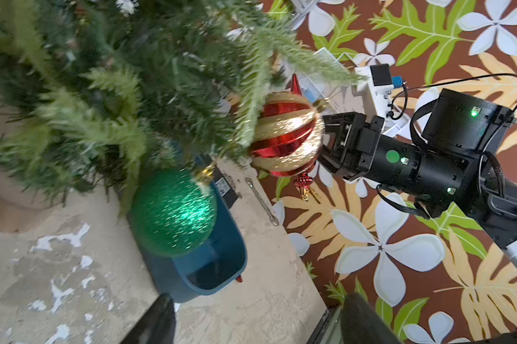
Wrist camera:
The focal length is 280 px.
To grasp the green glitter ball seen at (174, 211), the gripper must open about 2.1 inches.
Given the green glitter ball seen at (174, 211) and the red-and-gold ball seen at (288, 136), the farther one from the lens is the red-and-gold ball.
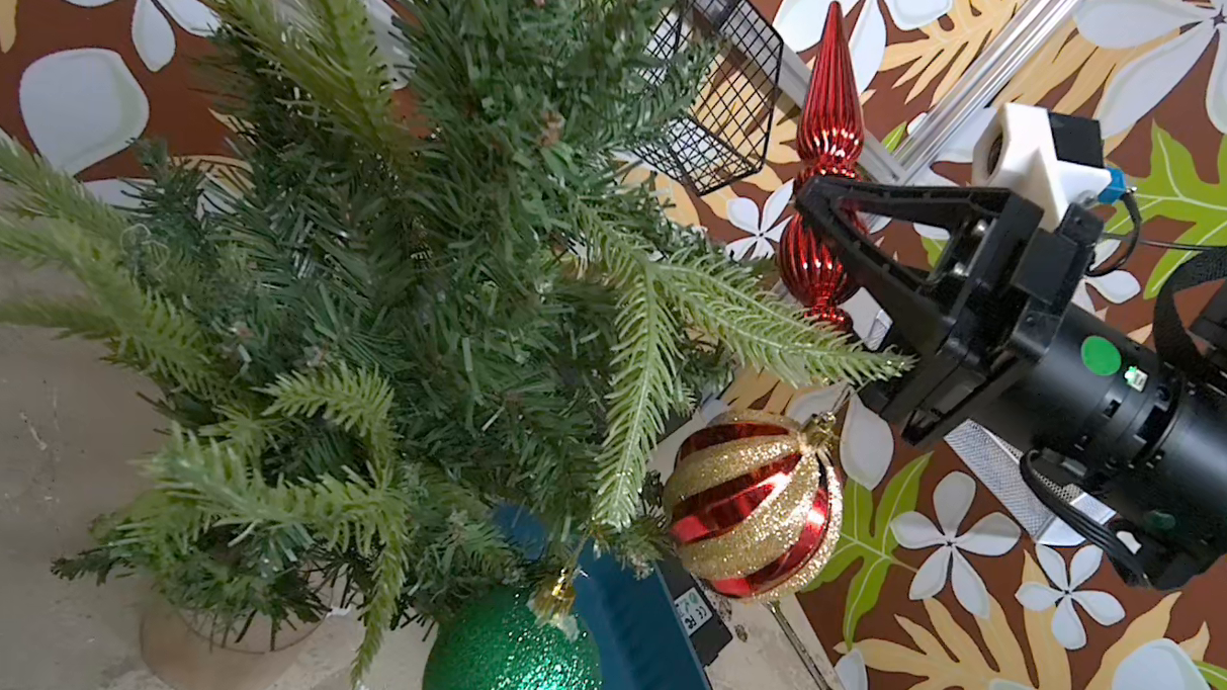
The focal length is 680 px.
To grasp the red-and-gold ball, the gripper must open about 2.5 inches.
